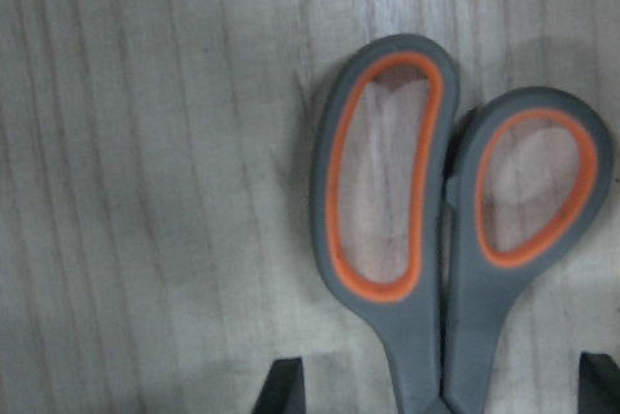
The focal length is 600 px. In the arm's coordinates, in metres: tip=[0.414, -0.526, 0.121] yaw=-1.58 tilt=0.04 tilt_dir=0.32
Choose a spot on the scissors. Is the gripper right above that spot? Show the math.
Scissors: pixel (439, 353)
Spot straight below the gripper: (438, 380)
Error right in the picture ≈ 0.000 m
Error up in the picture ≈ 0.007 m
Picture right, in the arm's axes = (cos(yaw), sin(yaw)) = (cos(-1.58), sin(-1.58)) = (-0.009, -1.000)
Picture up, in the arm's axes = (-sin(yaw), cos(yaw)) = (1.000, -0.009)
Move = error right · picture right + error up · picture up = 0.000 · (-0.009, -1.000) + 0.007 · (1.000, -0.009) = (0.007, 0.000) m
Goal = tip + move = (0.414, -0.526) + (0.007, 0.000) = (0.421, -0.526) m
Length of the move = √(0.007² + 0.000²) = 0.007 m
Lined up (within 0.02 m)? 0.007 < 0.02, so yes
